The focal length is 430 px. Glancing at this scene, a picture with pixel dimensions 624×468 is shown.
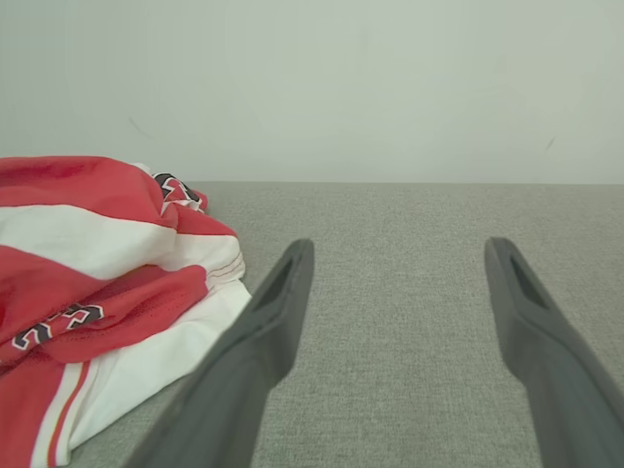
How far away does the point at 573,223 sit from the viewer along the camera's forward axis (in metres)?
0.34

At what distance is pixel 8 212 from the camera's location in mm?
271

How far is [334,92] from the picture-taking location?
23.30 inches

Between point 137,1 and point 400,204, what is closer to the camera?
point 400,204

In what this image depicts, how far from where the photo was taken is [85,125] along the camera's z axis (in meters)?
0.67

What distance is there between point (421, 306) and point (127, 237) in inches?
7.07

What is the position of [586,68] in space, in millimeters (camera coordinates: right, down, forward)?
(367, -226, 517)

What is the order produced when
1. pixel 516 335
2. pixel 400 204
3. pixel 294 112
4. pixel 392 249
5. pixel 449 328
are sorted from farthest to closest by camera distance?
pixel 294 112 → pixel 400 204 → pixel 392 249 → pixel 449 328 → pixel 516 335

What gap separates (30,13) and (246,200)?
42.1cm

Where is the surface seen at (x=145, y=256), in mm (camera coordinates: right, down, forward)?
(-93, 13, 265)

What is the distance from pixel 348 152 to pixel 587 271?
404mm

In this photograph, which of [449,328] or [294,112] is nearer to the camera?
[449,328]

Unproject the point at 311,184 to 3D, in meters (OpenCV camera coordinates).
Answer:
(0.001, -0.053, 0.470)

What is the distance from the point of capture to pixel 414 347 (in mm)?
243

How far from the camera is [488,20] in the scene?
0.52 m

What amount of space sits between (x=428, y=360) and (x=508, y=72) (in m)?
0.47

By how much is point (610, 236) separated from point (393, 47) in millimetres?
367

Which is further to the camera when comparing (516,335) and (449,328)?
(449,328)

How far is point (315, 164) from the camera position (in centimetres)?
64.5

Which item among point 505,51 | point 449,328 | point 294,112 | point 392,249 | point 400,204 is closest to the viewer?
point 449,328

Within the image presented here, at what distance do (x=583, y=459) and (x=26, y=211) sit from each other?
29.6 centimetres

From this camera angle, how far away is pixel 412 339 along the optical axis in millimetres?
248

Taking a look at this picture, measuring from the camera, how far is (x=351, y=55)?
1.855 ft
